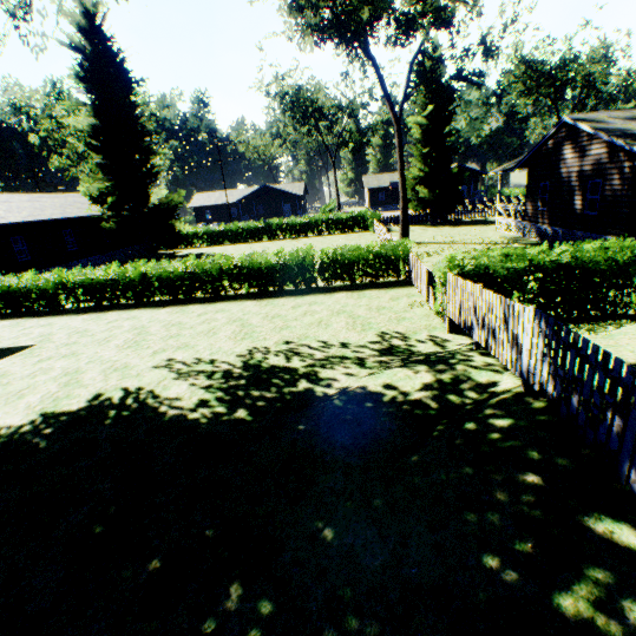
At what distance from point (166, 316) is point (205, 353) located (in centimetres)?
559

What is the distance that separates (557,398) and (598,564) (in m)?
2.42

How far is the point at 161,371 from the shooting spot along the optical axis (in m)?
10.7

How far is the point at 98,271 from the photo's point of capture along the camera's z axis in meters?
19.5

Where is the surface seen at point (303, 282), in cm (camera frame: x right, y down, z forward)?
(-68, -167, 1833)

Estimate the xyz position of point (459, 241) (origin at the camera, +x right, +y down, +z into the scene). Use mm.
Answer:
(10446, -5592, 28127)

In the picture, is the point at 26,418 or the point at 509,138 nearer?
the point at 26,418

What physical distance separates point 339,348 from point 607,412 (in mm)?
7292

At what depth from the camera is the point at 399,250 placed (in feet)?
57.0

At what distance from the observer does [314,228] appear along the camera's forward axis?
42.0 meters

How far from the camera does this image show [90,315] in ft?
58.5

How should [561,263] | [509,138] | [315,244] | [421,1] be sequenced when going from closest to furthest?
[561,263] < [421,1] < [315,244] < [509,138]

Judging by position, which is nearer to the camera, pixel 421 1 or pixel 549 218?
pixel 549 218

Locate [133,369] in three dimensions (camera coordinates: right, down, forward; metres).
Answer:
(-5.36, 1.53, 10.96)

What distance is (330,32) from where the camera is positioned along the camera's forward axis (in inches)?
986

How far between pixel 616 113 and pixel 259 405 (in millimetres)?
22995

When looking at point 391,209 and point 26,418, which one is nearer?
point 26,418

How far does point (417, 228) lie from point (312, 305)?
27374 millimetres

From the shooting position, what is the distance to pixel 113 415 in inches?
334

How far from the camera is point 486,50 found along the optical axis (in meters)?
25.9

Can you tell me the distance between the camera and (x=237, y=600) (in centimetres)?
367

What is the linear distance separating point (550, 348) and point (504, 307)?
5.56ft

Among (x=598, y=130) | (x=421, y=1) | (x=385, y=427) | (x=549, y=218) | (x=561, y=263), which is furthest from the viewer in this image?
(x=421, y=1)
